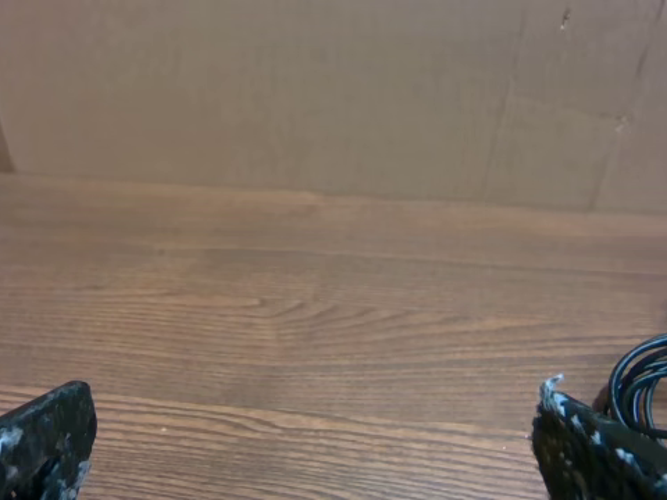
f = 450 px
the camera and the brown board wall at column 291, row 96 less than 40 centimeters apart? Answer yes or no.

no

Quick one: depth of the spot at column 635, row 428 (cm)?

28.8 centimeters

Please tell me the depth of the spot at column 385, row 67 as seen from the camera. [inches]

21.5 inches

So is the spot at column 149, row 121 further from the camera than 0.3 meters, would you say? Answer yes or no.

yes

